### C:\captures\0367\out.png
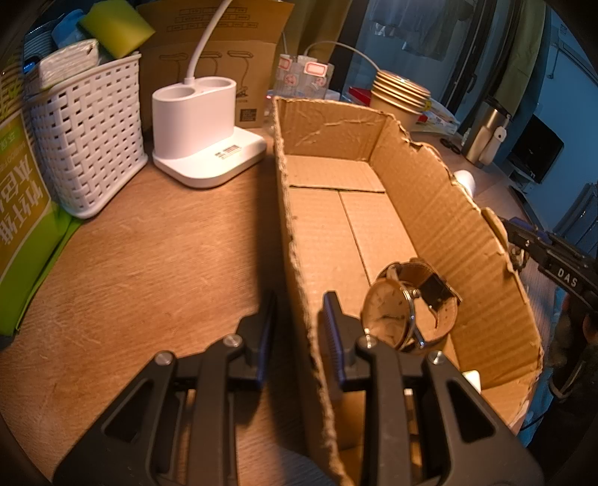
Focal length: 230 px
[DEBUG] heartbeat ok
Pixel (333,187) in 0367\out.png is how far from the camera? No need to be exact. 8 inches
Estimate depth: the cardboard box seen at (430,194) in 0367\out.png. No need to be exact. 6 inches
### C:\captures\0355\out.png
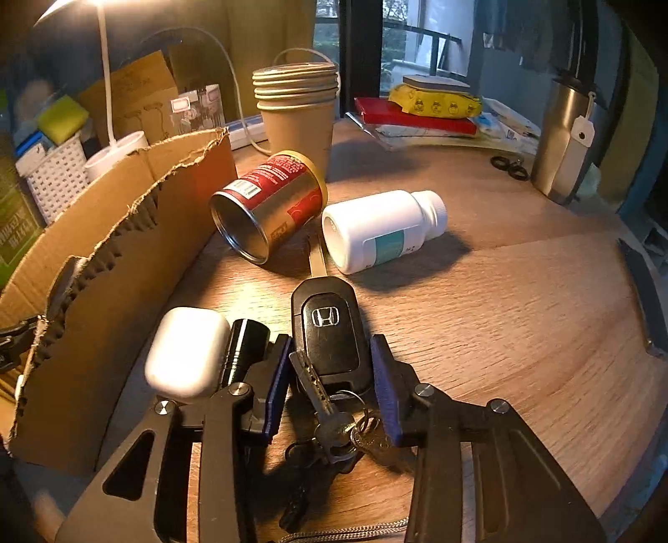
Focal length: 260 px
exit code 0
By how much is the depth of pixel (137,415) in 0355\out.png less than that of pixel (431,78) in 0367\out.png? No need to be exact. 48 inches
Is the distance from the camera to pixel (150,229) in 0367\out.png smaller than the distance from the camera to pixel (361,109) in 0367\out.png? Yes
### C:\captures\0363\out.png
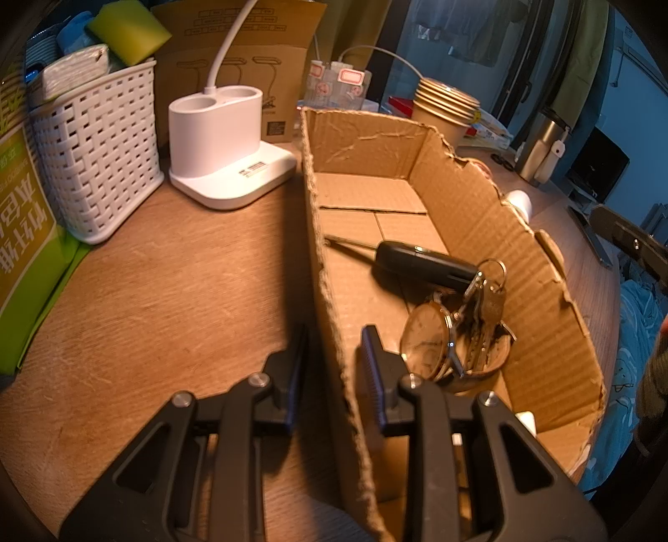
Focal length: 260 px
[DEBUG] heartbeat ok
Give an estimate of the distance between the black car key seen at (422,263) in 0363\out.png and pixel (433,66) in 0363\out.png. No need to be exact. 103 inches
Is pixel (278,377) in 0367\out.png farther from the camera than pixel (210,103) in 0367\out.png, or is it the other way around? Pixel (210,103) in 0367\out.png
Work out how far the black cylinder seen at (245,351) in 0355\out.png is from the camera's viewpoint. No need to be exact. 4 inches
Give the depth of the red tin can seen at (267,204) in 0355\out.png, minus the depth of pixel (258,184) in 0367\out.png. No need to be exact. -2 inches
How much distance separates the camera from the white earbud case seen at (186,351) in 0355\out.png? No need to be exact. 4 inches
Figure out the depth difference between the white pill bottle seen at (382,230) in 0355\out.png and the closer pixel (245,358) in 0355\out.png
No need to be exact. 1 inch
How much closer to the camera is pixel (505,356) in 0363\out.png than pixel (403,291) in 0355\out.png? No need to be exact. 2 inches
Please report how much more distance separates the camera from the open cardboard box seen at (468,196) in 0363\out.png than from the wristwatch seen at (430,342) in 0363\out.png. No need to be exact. 2 inches
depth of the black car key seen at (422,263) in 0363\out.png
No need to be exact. 5 inches
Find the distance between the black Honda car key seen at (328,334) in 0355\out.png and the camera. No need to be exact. 5 inches
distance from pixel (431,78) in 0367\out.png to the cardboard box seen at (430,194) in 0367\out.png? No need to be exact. 80 inches
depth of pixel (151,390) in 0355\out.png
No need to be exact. 4 inches
